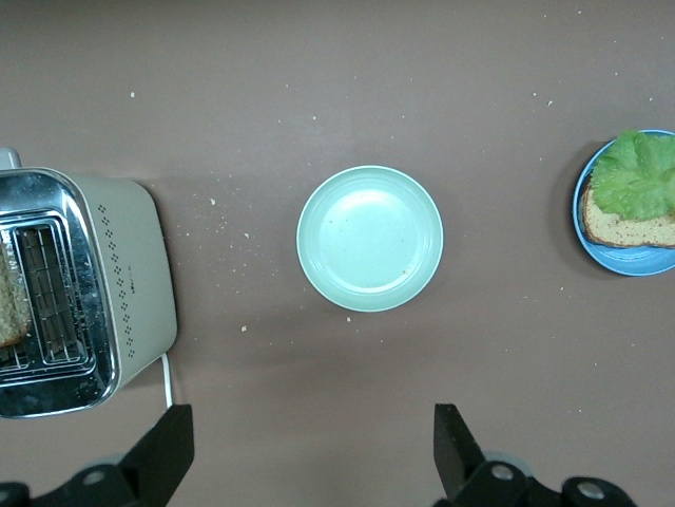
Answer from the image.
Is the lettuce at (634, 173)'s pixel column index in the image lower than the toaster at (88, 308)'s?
no

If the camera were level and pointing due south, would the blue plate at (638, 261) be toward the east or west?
west

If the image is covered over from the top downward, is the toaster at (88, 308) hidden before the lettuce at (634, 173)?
no

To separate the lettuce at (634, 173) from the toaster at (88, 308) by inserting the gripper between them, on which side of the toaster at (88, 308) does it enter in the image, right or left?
right

